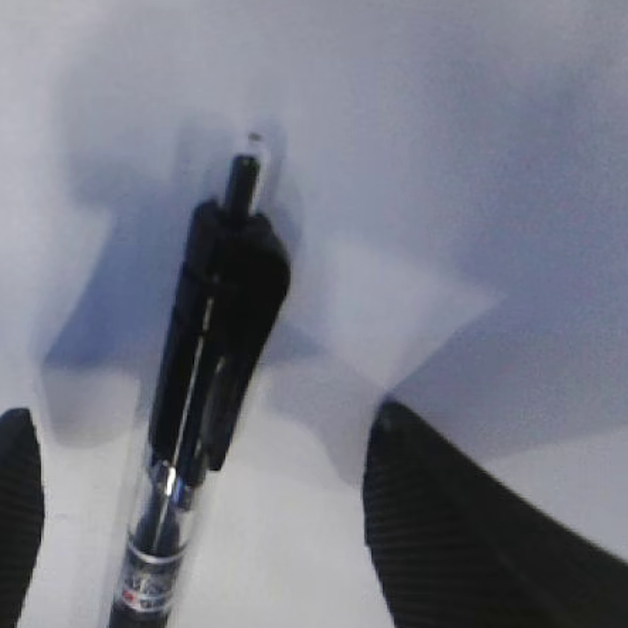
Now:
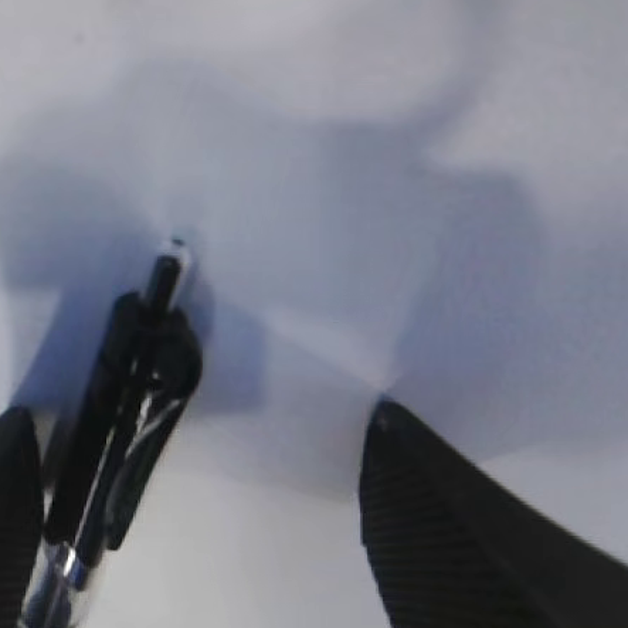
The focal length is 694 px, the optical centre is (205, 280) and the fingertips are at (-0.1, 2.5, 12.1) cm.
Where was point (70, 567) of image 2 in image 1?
[171, 488]
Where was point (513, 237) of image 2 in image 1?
out of view
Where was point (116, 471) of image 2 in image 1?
[208, 388]
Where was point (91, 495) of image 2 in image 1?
[185, 414]
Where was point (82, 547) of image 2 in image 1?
[183, 467]
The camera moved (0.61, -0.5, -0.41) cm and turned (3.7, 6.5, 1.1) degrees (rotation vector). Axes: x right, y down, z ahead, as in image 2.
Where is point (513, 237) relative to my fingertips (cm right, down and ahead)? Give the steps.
Same point in image 1: out of view, so can't triangulate
Depth by eye ~ 10.3 cm
Right of the camera = (x - centre x) * depth / focal length = (513 - 205) * 10.3 / 694 = 4.6 cm
Down from the camera = (y - centre y) * depth / focal length = (237 - 280) * 10.3 / 694 = -0.6 cm
From the fingertips = (right, down, depth) - fingertips = (4.6, -0.6, 10.3) - (-0.1, 2.5, 12.1) = (4.7, -3.1, -1.8) cm
Would the fingertips close on that exact spot? no
